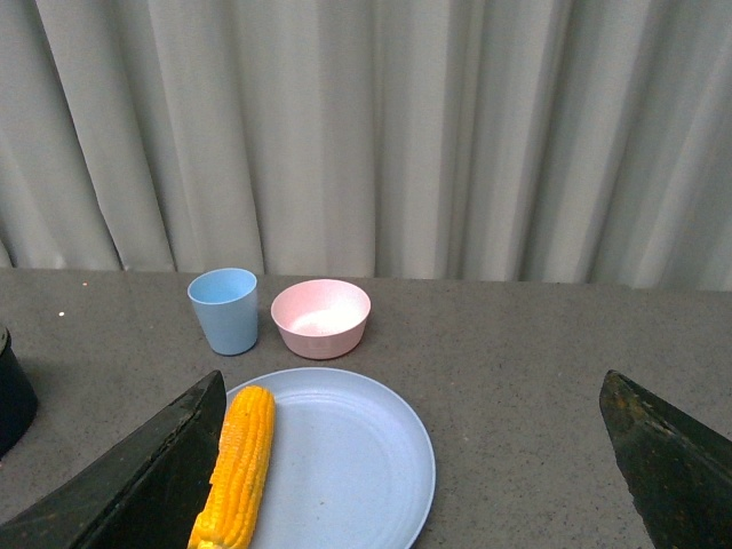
Question: Which object has the greater depth, pixel (216,379) or pixel (356,80)?
Answer: pixel (356,80)

Question: Which object has the greater depth, pixel (684,180) or pixel (7,252)?
Answer: pixel (7,252)

Question: Which object has the greater depth, pixel (711,124) or pixel (112,294)?
Answer: pixel (112,294)

Question: Let me check the distance from pixel (356,80) to pixel (7,252). [m]
Answer: 0.624 m

Question: What is the distance between the camera and pixel (215,182), in m?
Answer: 0.622 m

Question: distance from pixel (215,182) to pixel (711,124), in m?
Answer: 0.631 m

